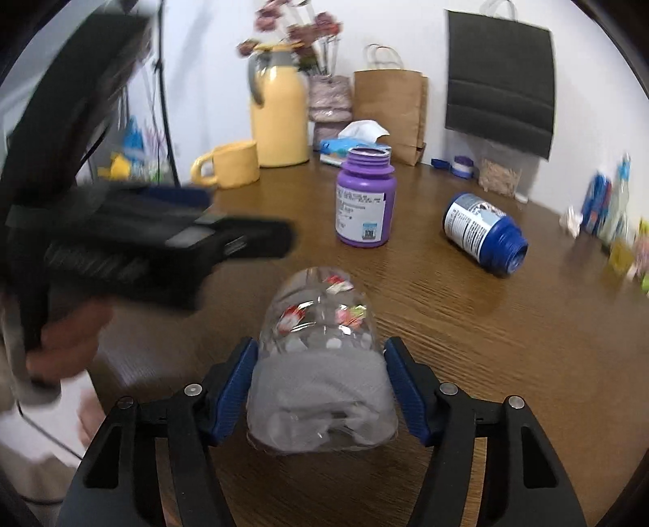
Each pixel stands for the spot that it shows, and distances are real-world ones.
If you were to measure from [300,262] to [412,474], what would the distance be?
0.669ft

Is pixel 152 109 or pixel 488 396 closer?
pixel 488 396

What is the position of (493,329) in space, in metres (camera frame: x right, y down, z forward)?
(0.146, 0.046, 0.173)

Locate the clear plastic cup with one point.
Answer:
(321, 365)

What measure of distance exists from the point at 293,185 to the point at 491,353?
40.1 cm

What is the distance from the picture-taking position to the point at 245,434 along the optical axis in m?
0.119

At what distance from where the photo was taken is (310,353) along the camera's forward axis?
0.309ft

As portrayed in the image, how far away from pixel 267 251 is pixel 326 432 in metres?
0.076

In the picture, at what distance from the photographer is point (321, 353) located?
0.308ft

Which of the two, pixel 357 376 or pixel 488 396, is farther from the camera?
pixel 488 396

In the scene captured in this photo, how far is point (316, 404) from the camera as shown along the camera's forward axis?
0.080 metres

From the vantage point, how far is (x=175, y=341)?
16.9 centimetres

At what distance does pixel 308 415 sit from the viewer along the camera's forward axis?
7.8cm

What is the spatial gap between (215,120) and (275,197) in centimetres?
100.1

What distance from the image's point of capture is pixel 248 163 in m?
0.428

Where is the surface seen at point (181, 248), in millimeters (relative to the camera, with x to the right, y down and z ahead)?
(-42, -8, 66)

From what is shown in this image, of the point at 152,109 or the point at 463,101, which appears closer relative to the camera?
the point at 463,101

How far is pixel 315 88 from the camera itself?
54.2 centimetres
